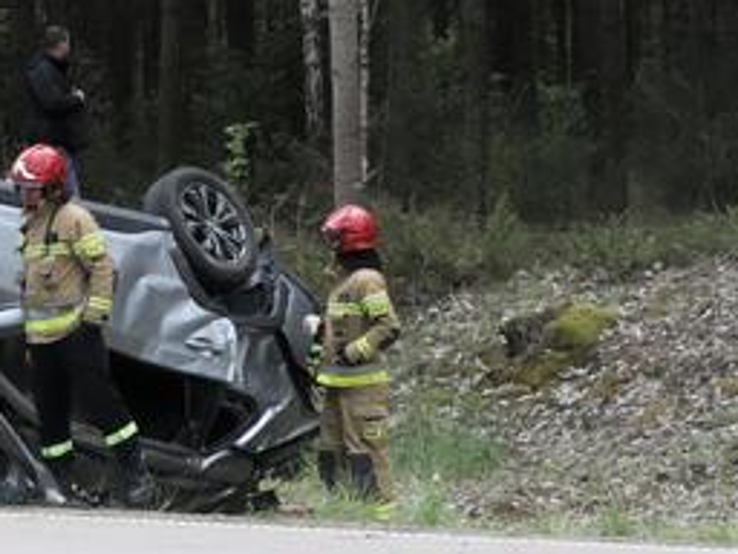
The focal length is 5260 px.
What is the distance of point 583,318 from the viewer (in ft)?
145

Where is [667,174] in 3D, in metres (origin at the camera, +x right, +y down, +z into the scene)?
(3.79, -1.30, 66.89)

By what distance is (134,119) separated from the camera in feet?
261

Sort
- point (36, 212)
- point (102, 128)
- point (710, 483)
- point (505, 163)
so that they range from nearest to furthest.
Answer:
point (36, 212), point (710, 483), point (505, 163), point (102, 128)

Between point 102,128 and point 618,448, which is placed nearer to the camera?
point 618,448

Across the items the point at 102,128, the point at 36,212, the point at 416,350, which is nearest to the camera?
the point at 36,212

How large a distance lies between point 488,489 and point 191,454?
8214 millimetres

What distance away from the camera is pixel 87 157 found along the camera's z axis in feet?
243

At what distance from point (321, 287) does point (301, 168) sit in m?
16.3

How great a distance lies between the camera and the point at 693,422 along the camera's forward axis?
39.5m

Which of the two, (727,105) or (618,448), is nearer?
(618,448)

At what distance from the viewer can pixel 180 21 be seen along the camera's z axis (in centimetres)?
7458

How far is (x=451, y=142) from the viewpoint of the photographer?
65865 millimetres

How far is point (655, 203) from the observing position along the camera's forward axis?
205ft

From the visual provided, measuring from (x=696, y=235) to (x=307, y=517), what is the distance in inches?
773

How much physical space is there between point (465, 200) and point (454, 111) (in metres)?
5.33

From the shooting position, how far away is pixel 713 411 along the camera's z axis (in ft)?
131

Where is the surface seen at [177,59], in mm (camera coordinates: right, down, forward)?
(-2707, -3072, 74440)

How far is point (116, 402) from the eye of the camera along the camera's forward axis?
91.4ft

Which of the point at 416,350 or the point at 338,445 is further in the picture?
the point at 416,350

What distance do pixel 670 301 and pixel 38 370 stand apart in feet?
57.5

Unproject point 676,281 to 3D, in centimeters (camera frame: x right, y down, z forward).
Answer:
(266, 4, 4555)

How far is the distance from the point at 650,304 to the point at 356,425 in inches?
579
